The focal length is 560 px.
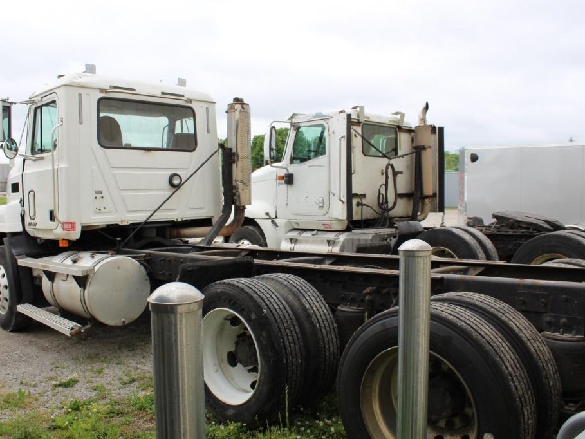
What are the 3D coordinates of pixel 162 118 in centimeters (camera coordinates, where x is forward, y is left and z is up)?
(649, 151, 117)

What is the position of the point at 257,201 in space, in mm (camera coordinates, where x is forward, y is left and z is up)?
(9772, 608, 321)

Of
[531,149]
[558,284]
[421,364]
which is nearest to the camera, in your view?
[421,364]

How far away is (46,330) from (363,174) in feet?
16.3

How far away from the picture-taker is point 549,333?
10.4ft

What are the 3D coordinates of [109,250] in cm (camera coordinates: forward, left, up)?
(633, 208, -35)

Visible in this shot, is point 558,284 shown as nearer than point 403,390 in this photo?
No

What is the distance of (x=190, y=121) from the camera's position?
6.70 metres

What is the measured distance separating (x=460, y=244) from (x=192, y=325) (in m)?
5.21

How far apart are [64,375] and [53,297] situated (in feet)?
4.31

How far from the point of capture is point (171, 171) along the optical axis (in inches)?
255

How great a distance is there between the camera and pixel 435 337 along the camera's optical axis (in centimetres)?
275

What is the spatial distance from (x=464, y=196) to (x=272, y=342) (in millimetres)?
9262

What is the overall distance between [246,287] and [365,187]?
17.2ft

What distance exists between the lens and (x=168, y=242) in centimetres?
675

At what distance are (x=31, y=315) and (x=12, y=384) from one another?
3.96ft

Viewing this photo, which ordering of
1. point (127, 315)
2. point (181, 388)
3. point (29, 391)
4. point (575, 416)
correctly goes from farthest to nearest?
point (127, 315) → point (29, 391) → point (181, 388) → point (575, 416)

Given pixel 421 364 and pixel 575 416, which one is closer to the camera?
pixel 575 416

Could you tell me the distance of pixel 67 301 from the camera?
5.77m

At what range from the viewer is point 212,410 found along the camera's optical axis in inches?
152

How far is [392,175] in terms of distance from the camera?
8886 mm

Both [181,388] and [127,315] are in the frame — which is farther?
[127,315]

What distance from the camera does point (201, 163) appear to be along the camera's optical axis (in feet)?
21.9
